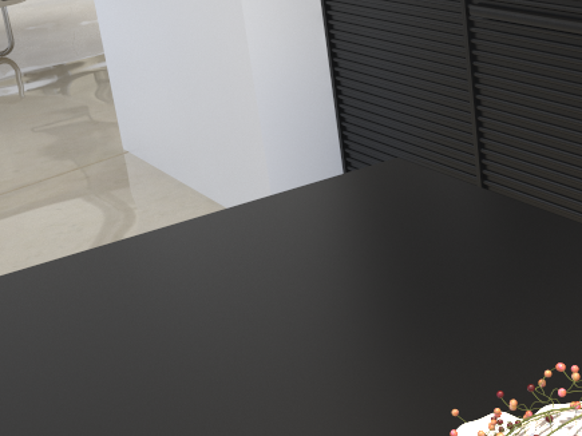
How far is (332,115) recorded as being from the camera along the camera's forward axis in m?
3.92

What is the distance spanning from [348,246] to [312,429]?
1.37 feet

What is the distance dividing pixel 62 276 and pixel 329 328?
40cm

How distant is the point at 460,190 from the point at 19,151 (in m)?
4.12

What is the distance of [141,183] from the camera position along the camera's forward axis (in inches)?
185

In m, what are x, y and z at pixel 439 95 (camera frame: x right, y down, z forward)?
(0.42, -0.35, 3.34)

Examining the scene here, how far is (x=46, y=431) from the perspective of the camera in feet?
3.58

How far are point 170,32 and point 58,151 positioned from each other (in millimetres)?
1220

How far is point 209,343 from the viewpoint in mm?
1212

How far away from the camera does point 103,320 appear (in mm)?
1306

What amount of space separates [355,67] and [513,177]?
2.65ft

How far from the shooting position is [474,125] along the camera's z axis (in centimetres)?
322

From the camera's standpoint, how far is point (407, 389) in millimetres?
1057

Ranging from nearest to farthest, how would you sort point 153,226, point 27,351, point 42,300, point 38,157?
point 27,351 < point 42,300 < point 153,226 < point 38,157

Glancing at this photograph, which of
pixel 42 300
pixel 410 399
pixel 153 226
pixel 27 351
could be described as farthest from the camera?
pixel 153 226

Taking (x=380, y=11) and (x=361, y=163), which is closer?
(x=380, y=11)

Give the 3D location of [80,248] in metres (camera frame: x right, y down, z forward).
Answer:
(-0.70, 0.10, 4.10)

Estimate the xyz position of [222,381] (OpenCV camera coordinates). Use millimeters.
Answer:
(-63, 153, 1128)

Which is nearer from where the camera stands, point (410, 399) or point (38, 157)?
point (410, 399)

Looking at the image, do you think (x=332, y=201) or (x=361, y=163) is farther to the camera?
(x=361, y=163)

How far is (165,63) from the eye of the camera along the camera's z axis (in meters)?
4.44

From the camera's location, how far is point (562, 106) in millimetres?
2858

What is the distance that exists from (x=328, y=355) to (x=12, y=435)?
292 mm
